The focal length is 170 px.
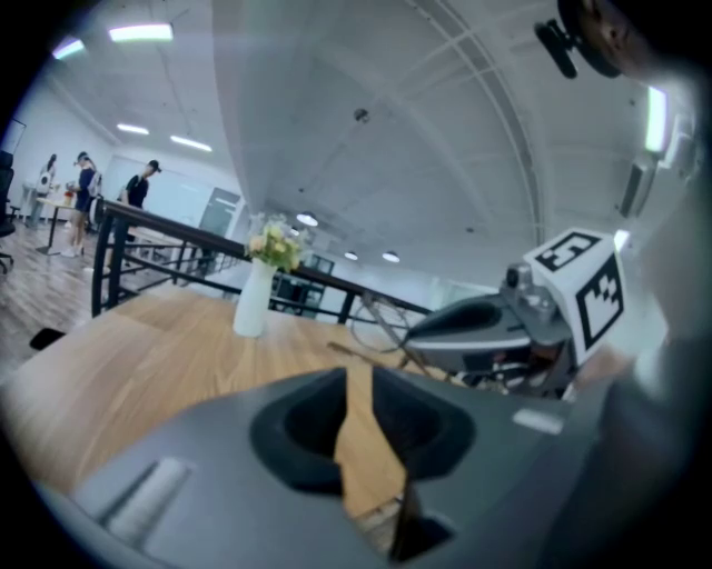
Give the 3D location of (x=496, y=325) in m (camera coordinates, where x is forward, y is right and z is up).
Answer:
(0.111, 0.113, -0.033)

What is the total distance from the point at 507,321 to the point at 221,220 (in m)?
5.480

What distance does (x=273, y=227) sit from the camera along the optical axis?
40.9cm

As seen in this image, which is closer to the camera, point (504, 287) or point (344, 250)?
point (504, 287)

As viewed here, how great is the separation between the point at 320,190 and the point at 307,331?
454.3cm

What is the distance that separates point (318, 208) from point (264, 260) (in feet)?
17.530

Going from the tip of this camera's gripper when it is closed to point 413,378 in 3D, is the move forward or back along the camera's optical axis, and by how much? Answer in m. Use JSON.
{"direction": "back", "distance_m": 0.031}

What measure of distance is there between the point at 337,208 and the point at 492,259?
16.850 feet

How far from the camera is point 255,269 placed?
1.462ft

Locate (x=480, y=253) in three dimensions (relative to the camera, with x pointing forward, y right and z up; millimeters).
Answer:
(4573, 3858, 954)

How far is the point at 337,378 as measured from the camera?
0.086 meters

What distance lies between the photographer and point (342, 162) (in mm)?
3119

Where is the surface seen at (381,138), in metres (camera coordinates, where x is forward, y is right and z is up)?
(2.315, 0.397, 2.494)

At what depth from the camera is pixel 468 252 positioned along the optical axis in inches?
187.97

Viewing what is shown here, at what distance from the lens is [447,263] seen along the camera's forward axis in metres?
5.380

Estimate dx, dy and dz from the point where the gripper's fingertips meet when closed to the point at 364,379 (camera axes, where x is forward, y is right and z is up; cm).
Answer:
(34.6, 1.1, -23.0)

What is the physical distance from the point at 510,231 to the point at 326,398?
5370mm

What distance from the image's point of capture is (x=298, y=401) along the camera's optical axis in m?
0.055

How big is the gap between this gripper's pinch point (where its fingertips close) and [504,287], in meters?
0.152

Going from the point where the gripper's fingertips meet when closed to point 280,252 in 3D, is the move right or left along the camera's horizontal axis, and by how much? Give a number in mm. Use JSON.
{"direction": "left", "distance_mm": 228}

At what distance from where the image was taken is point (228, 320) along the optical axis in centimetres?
48.1

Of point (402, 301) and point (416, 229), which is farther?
point (416, 229)

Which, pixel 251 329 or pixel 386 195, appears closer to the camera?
pixel 251 329

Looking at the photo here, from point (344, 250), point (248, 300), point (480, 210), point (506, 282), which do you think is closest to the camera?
point (506, 282)

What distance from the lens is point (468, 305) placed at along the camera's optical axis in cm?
15.2

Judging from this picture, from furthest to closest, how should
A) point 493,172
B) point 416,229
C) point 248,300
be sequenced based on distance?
1. point 416,229
2. point 493,172
3. point 248,300

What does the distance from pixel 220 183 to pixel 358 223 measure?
4.296 metres
